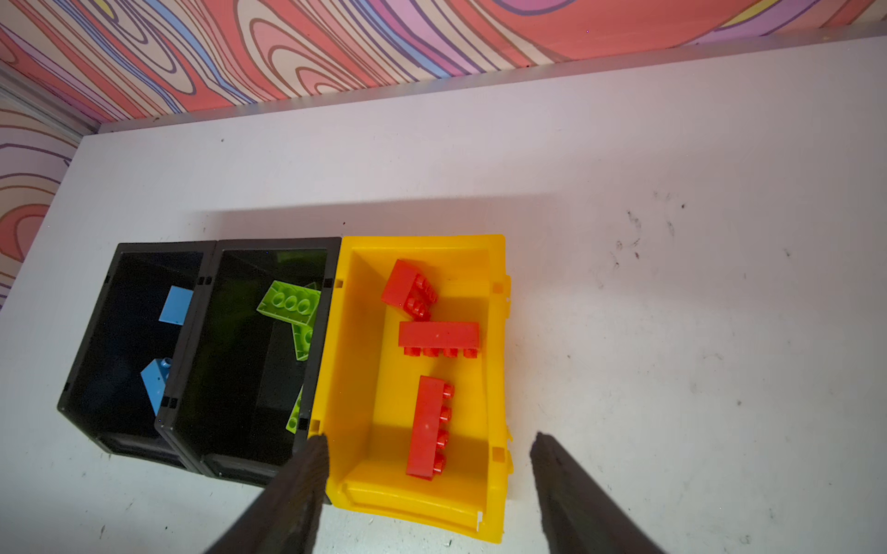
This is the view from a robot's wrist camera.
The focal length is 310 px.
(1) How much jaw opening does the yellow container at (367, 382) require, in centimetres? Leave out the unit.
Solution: 11.9
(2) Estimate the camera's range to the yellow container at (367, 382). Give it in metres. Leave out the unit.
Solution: 0.255
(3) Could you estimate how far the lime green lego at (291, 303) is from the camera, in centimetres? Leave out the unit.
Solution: 27.9
